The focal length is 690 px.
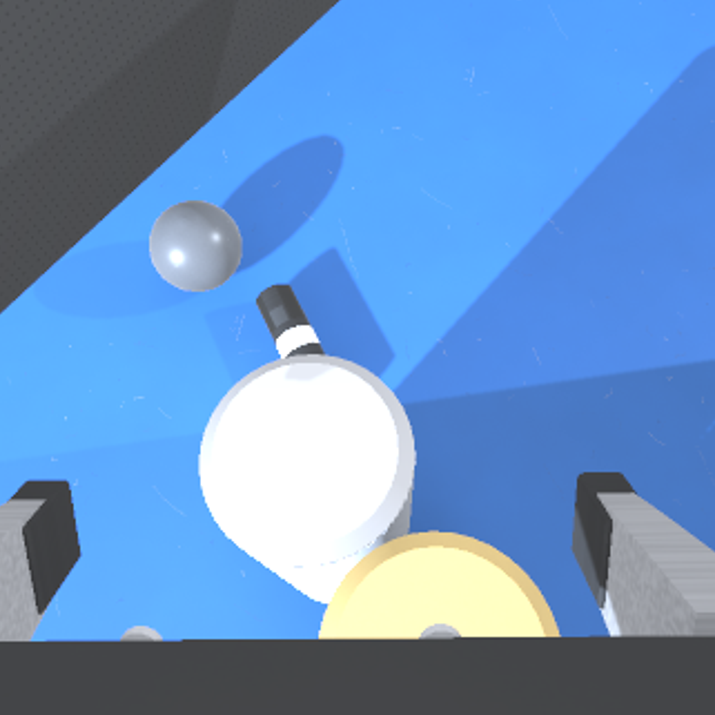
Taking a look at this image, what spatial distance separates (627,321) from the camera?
0.321m

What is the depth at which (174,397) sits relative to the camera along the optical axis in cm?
31.8

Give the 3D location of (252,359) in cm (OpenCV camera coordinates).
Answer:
(-4.9, 0.1, 32.4)

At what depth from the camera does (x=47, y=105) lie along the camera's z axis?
660mm

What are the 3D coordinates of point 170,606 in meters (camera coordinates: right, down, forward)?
(-0.075, 0.100, 0.282)

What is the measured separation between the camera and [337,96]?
0.385 m

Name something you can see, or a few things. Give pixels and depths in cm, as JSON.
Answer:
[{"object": "ball", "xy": [194, 246], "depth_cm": 30.4}, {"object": "battery", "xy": [288, 321], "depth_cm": 31.0}, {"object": "can", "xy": [310, 468], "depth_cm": 16.4}]

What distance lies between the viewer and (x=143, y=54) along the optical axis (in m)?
0.717

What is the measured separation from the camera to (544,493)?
11.50 inches

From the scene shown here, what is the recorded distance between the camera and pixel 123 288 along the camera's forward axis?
34.3 centimetres

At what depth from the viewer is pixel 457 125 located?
0.372m
